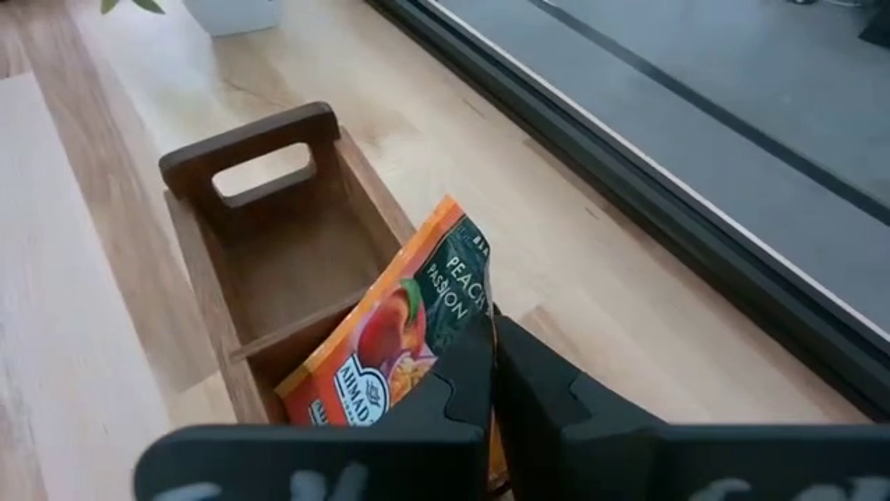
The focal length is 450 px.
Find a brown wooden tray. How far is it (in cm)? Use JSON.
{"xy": [288, 252], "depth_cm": 21.4}
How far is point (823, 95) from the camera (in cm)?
164.8
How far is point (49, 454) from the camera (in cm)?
16.8
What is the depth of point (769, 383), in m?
0.190
